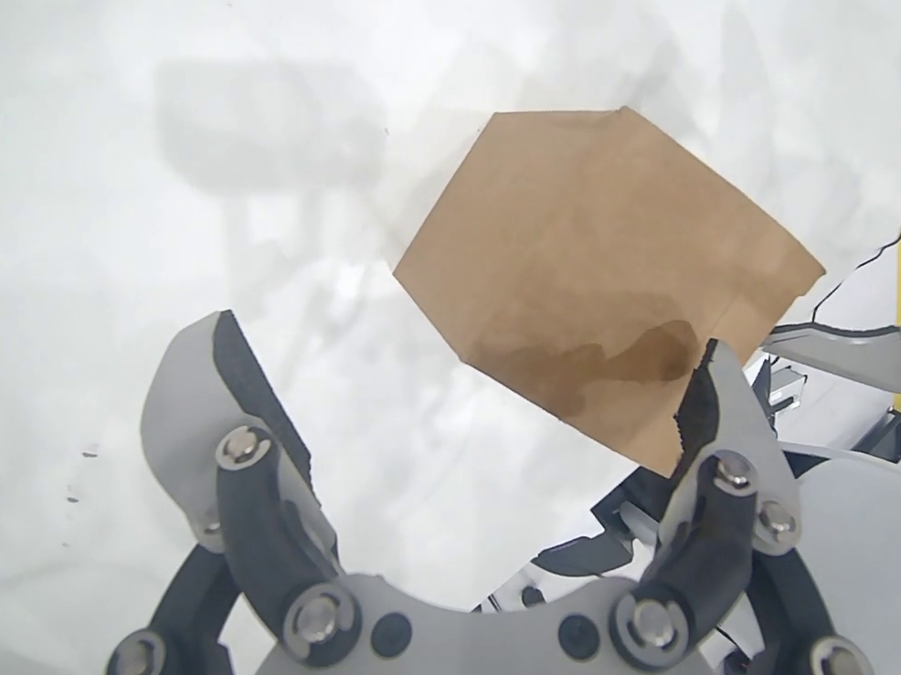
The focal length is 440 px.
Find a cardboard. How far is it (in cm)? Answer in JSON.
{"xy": [582, 258], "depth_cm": 11.8}
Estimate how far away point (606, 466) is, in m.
0.303
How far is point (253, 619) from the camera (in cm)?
22.7
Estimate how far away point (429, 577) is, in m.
0.272
